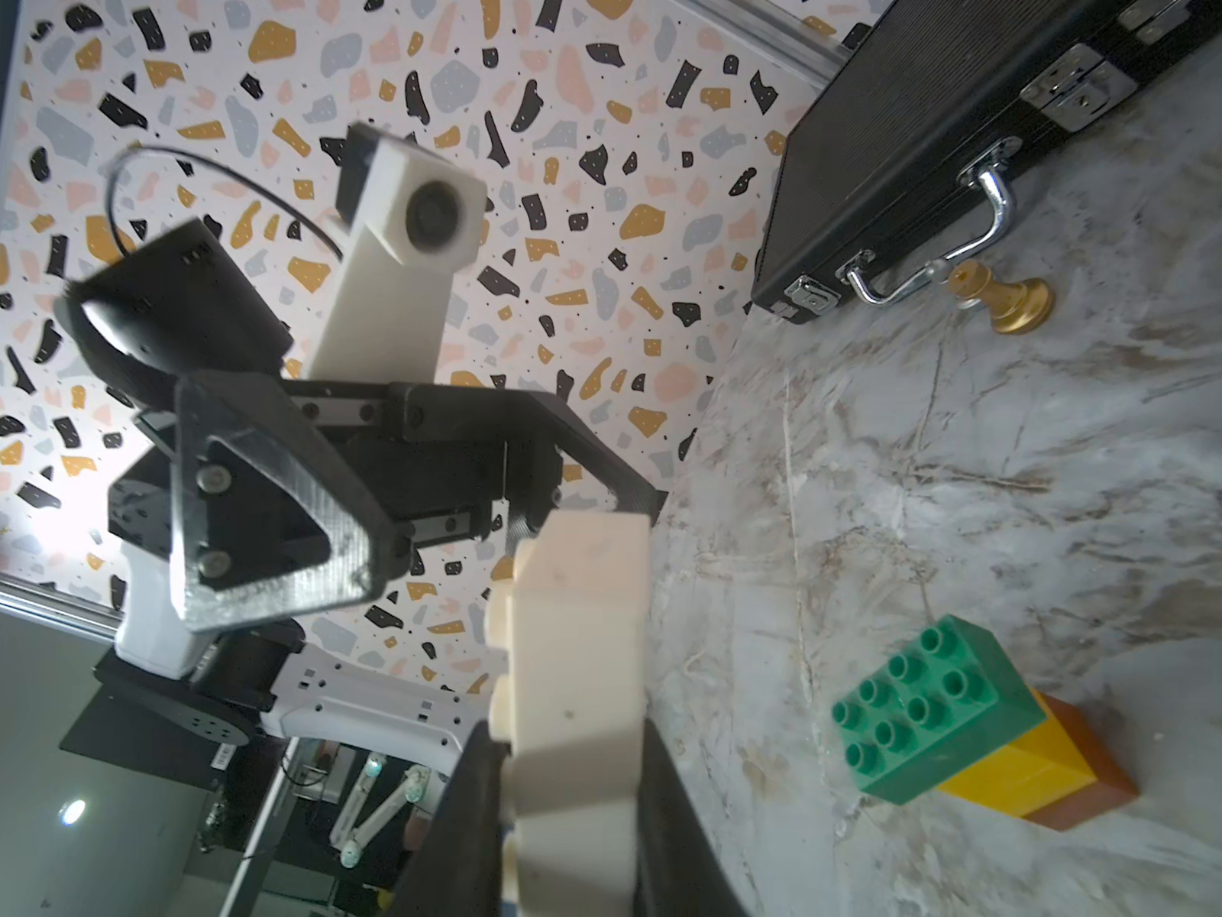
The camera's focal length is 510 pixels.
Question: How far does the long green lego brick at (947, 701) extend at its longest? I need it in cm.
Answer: 6.6 centimeters.

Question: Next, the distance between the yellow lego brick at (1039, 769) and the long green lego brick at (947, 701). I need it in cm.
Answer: 4.0 centimeters.

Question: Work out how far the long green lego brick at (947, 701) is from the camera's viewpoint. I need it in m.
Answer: 0.171 meters.

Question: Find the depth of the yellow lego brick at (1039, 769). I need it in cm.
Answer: 17.3 centimeters.

